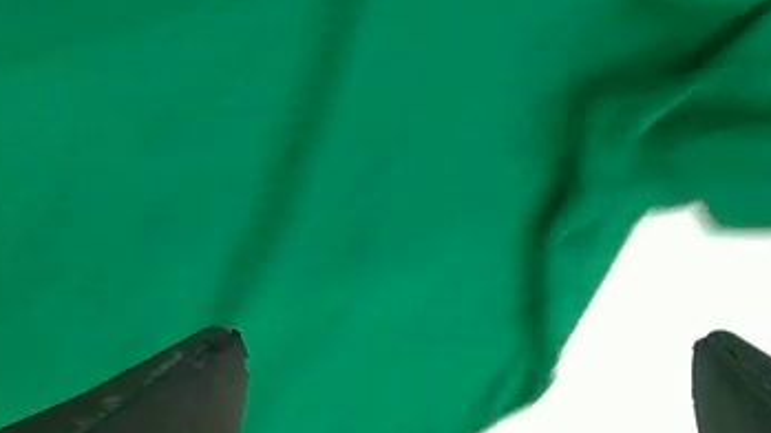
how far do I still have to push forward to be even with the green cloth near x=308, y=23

13 cm

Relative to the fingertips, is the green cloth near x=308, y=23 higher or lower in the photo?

higher

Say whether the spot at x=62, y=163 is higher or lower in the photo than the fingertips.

higher

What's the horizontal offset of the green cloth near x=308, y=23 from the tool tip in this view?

left 5 cm

